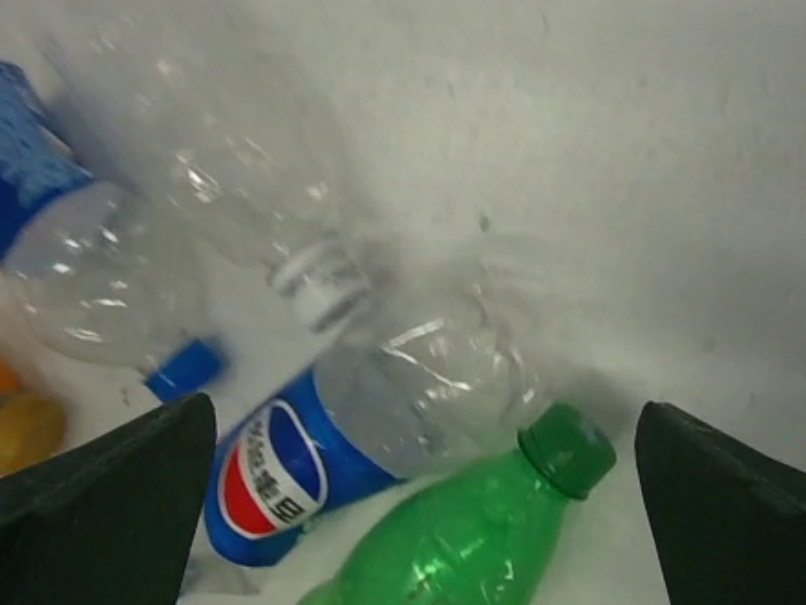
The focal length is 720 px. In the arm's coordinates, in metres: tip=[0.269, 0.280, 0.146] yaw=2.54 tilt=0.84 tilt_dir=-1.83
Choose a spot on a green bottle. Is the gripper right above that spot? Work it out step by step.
Green bottle: at (445, 593)
Going straight down, the gripper lands at: (558, 343)
Error right in the image ≈ -0.026 m
Error up in the image ≈ -0.080 m
Image right, in the arm's axes = (cos(yaw), sin(yaw)) = (cos(2.54), sin(2.54)) = (-0.824, 0.566)
Image up, in the arm's axes = (-sin(yaw), cos(yaw)) = (-0.566, -0.824)
Move = error right * image right + error up * image up = -0.026 * (-0.824, 0.566) + (-0.080) * (-0.566, -0.824) = (0.067, 0.051) m
New position = tip + move = (0.269, 0.280) + (0.067, 0.051) = (0.336, 0.331) m
Distance to move = sqrt(0.067^2 + 0.051^2) = 0.084 m
Lined up (within 0.02 m)? 0.084 >= 0.02, so no
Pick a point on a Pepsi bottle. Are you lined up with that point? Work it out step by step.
Pepsi bottle: at (317, 456)
Going straight down, the gripper lands at: (558, 343)
Error right in the image ≈ -0.073 m
Error up in the image ≈ -0.037 m
Image right, in the arm's axes = (cos(yaw), sin(yaw)) = (cos(2.54), sin(2.54)) = (-0.824, 0.566)
Image up, in the arm's axes = (-sin(yaw), cos(yaw)) = (-0.566, -0.824)
Move = error right * image right + error up * image up = -0.073 * (-0.824, 0.566) + (-0.037) * (-0.566, -0.824) = (0.081, -0.011) m
New position = tip + move = (0.269, 0.280) + (0.081, -0.011) = (0.350, 0.269) m
Distance to move = sqrt(0.081^2 + (-0.011)^2) = 0.082 m
Lined up (within 0.02 m)? 0.082 >= 0.02, so no
